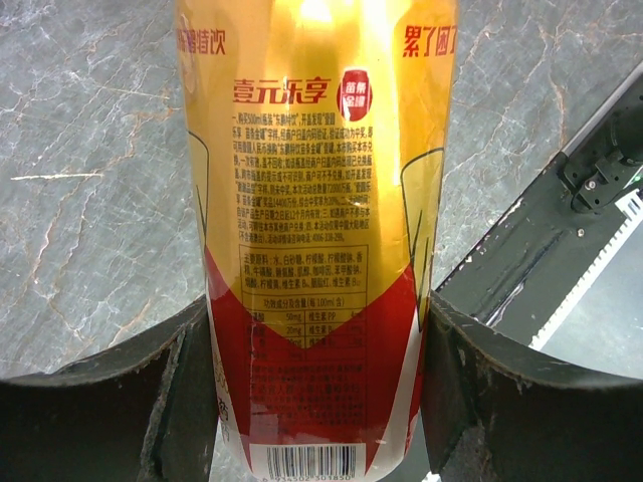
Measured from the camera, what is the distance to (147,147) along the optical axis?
0.34m

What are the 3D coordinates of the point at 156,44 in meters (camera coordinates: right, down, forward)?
(-0.155, -0.179, 0.353)

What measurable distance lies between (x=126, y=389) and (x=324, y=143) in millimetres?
57

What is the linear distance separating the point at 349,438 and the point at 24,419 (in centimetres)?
8.2

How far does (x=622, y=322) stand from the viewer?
44.1 centimetres

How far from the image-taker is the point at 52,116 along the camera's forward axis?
12.98 inches

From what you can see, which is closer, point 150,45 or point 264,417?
point 264,417

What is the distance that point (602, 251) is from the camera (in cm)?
44.1

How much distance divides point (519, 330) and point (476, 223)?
122 millimetres

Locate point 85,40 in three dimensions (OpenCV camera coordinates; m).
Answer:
(-0.211, -0.176, 0.340)

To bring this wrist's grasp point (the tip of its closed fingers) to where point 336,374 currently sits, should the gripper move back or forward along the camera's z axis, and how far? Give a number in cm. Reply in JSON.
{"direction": "back", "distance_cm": 5.0}

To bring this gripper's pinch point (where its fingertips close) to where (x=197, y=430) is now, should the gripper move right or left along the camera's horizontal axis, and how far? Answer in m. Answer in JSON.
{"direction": "left", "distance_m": 0.031}

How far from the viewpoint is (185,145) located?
0.35 metres

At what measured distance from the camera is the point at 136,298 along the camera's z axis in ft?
1.10

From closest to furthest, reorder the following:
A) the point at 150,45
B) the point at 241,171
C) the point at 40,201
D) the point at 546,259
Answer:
the point at 241,171 → the point at 40,201 → the point at 150,45 → the point at 546,259

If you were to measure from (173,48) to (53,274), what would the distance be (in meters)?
0.22

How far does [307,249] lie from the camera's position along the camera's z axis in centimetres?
8.8

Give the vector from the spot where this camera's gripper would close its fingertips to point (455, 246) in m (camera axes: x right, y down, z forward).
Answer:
(0.134, -0.015, 0.255)

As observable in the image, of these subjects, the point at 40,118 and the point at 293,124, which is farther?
the point at 40,118

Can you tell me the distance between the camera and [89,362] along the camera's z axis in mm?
78

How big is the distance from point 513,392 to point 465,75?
0.42 meters

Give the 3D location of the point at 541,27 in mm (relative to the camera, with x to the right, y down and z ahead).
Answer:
(246, -247, 448)

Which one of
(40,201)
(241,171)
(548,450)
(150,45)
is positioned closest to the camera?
(548,450)

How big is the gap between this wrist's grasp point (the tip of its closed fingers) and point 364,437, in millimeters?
55

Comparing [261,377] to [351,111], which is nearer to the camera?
[351,111]

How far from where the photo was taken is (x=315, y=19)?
0.07 meters

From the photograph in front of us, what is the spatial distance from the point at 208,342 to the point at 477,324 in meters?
0.07
